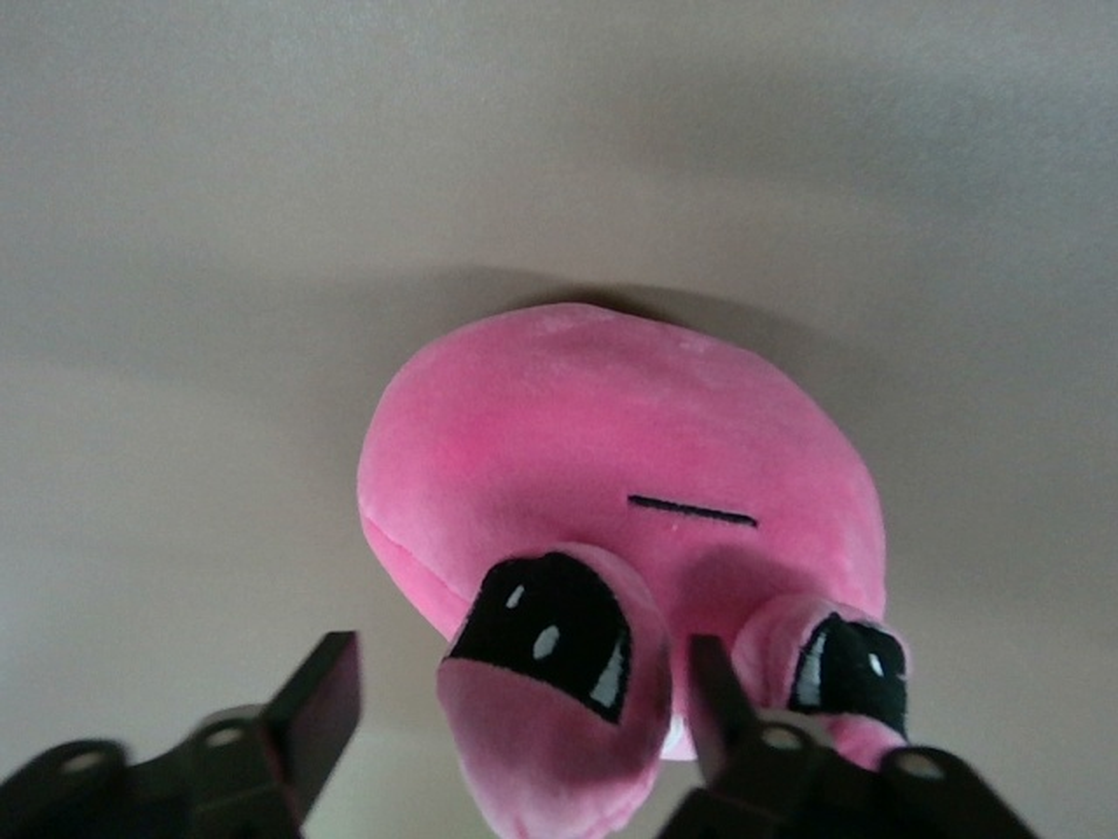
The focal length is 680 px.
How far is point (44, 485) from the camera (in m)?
0.341
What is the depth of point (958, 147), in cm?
24.8
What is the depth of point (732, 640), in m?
0.163
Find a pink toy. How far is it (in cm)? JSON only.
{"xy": [600, 485], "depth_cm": 17.4}
